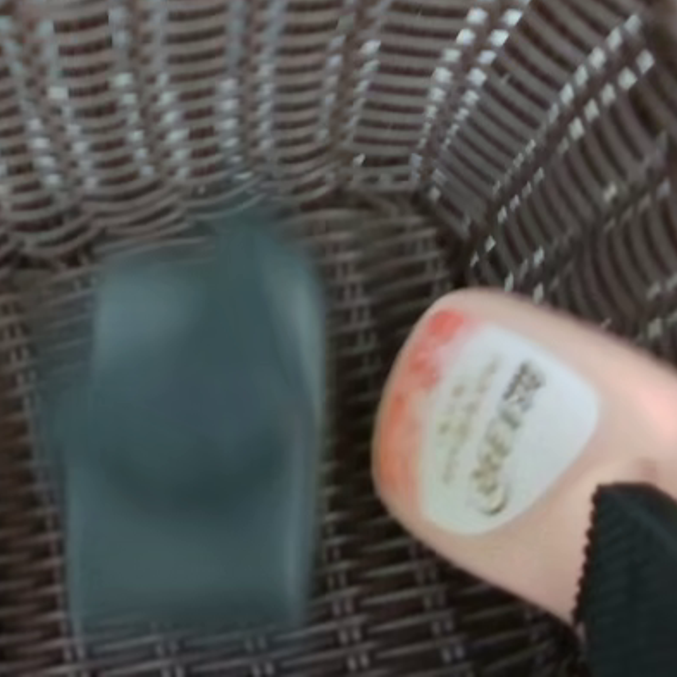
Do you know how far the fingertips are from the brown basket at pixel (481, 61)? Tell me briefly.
My estimate: 13.8 centimeters.
